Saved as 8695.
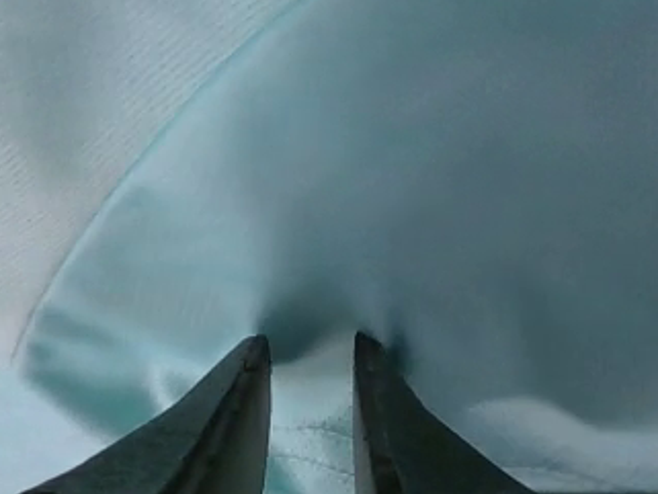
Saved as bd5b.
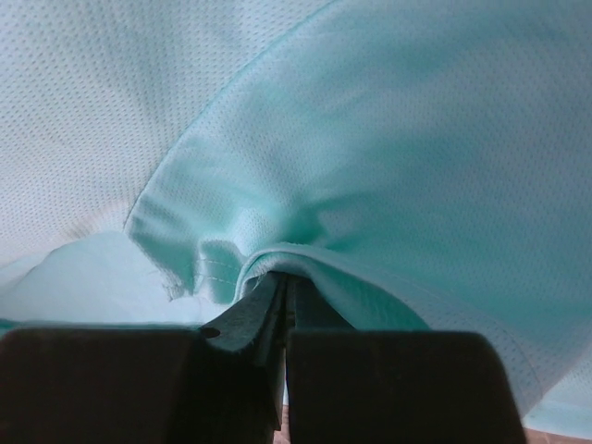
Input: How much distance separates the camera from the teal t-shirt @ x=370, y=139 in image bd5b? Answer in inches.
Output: 4.6 in.
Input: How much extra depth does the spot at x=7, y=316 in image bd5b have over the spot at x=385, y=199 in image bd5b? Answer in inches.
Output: 5.8 in.
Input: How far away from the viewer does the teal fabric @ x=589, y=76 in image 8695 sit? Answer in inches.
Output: 4.3 in.
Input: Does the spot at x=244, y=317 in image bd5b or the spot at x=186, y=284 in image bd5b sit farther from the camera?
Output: The spot at x=186, y=284 in image bd5b.
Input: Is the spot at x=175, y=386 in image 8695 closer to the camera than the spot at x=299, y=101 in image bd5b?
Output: No.
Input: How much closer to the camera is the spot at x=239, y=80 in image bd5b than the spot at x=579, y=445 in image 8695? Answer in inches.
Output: 1.8 in.
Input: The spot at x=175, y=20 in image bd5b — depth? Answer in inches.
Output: 4.1 in.
